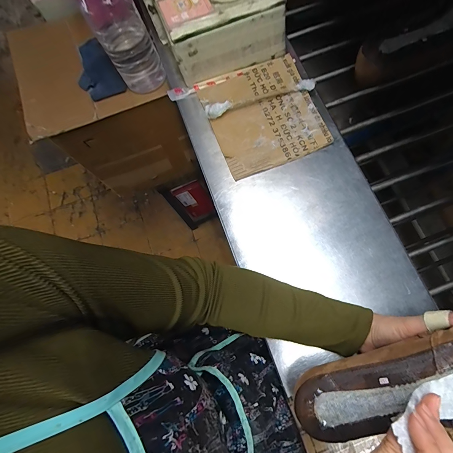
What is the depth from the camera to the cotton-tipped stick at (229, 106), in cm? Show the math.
Edges: (205, 113), (315, 85)
Actual size across the view ≈ 18.9 cm
Size in the image = √((315 - 205)² + (113 - 85)²) = 114 px
Focal length ≈ 280 px
Depth = focal length × actual size / size in the image = 280 × 18.9 / 114 = 46.4 cm
